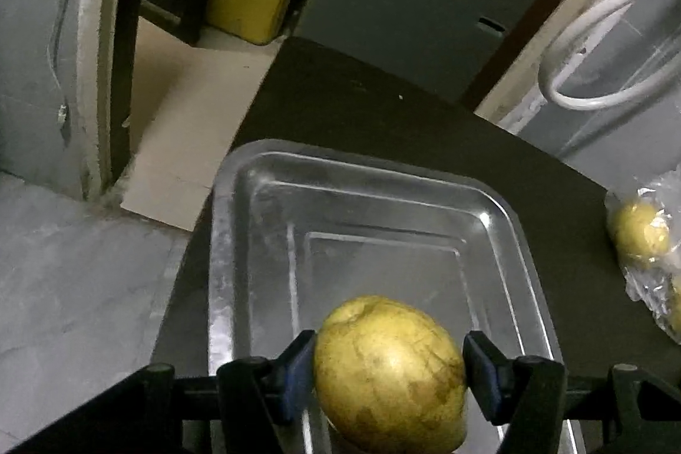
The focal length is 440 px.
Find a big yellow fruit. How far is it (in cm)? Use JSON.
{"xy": [386, 368], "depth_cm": 12.4}
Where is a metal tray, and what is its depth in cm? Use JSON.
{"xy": [311, 227], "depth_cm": 24.3}
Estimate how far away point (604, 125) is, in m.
0.631
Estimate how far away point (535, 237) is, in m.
0.341
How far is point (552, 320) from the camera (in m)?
0.271
